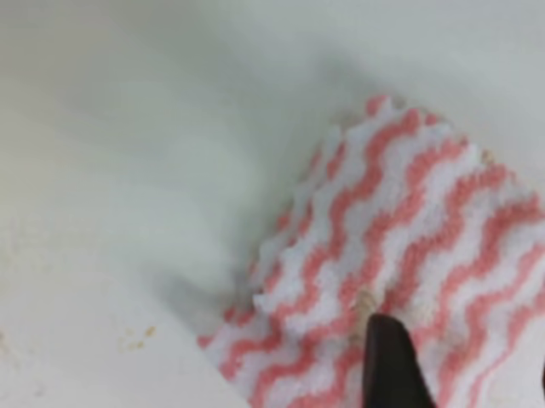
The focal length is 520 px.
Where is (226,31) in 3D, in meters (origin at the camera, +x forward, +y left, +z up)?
(0.180, 0.013, 0.065)

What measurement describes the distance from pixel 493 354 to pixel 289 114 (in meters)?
0.103

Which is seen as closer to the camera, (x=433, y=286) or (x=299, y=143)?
(x=433, y=286)

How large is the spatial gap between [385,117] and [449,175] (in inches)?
1.06

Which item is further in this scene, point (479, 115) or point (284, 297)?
point (479, 115)

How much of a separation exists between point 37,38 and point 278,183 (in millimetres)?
98

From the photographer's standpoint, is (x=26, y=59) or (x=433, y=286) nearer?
(x=433, y=286)

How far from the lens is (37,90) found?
0.184 m

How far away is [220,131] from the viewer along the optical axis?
0.611ft

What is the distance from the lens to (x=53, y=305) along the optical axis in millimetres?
198

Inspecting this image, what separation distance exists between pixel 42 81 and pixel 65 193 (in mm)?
40

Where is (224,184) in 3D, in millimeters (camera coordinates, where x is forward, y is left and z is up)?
(190, 14, 13)

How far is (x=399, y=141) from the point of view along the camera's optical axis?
15.7 cm

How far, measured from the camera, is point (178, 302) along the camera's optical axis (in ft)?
0.647

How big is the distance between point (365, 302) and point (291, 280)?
0.023 metres

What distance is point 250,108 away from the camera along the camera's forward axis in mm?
185

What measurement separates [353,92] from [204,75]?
0.173 ft

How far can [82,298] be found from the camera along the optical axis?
198 millimetres

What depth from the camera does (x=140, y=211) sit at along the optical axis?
7.55 inches

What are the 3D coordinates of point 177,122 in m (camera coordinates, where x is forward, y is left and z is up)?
(0.186, 0.031, 0.035)

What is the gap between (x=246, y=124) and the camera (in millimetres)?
186
